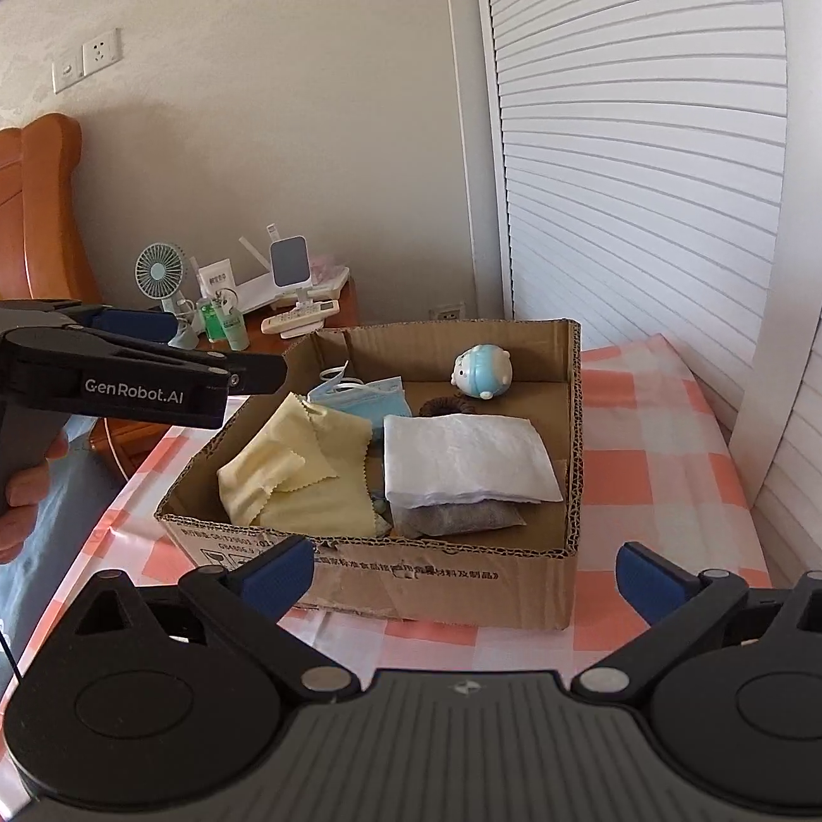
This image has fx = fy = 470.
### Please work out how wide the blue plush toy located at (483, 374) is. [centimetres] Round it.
5 centimetres

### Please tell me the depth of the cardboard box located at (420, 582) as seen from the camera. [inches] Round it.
9 inches

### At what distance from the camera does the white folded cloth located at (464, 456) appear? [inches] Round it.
12 inches

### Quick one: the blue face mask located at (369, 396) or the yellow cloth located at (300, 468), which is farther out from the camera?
The blue face mask

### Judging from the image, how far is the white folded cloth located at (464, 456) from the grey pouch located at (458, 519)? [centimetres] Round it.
5 centimetres

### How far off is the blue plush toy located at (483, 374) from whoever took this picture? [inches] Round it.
15 inches

